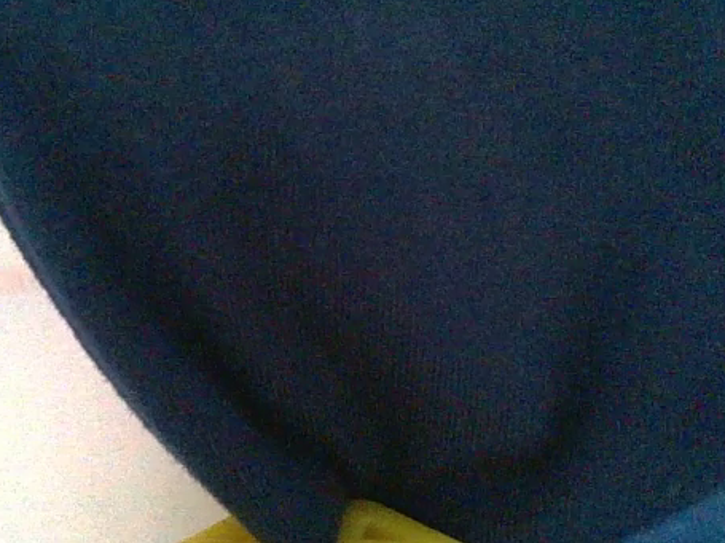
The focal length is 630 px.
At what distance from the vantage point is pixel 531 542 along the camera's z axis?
0.094 m

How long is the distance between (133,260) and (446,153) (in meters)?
0.047

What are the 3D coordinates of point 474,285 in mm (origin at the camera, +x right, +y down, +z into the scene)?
(16, 2, 93)

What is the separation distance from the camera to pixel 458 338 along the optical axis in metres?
0.093

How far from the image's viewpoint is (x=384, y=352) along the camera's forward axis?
0.093 m

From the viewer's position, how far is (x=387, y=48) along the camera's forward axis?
9.0 cm

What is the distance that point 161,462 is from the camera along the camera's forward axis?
0.094 m

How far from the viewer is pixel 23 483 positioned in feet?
0.306

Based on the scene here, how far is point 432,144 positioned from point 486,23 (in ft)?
0.058

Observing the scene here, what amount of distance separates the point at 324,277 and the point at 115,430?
41mm

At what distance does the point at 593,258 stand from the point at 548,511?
0.125 feet

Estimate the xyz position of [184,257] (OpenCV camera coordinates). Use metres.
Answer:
(-0.025, -0.002, 0.087)

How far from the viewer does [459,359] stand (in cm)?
9.2

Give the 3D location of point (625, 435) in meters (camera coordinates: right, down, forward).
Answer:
(0.039, 0.025, 0.095)

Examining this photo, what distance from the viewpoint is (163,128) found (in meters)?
0.087

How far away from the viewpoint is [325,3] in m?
0.089

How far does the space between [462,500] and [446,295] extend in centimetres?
3.1
